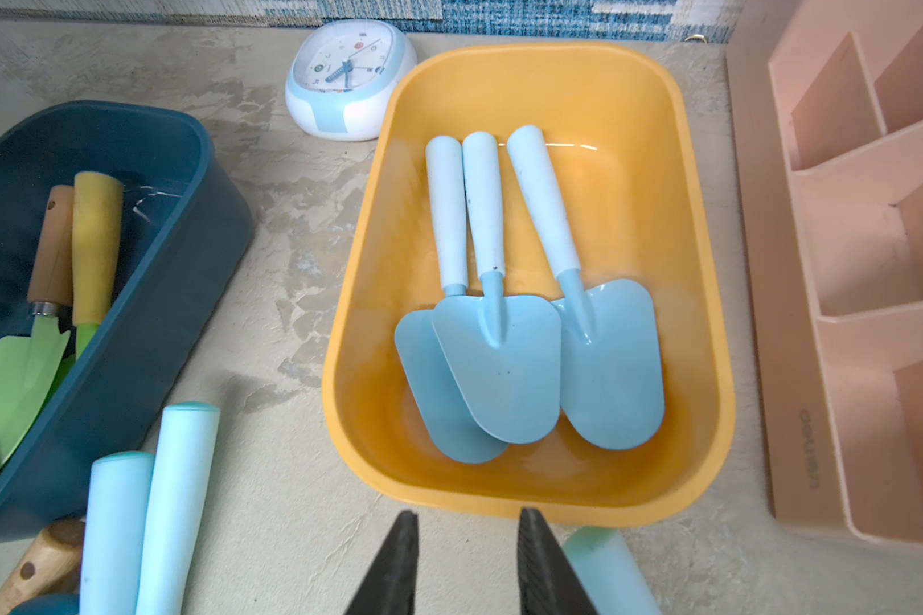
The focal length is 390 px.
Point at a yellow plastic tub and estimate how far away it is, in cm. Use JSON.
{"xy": [595, 93], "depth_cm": 25.1}
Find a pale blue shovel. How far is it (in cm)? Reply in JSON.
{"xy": [611, 373], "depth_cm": 19.7}
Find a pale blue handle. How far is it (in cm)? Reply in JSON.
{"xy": [121, 473], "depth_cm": 19.4}
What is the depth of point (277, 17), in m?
0.414
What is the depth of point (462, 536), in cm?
19.6
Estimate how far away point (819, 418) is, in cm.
16.2
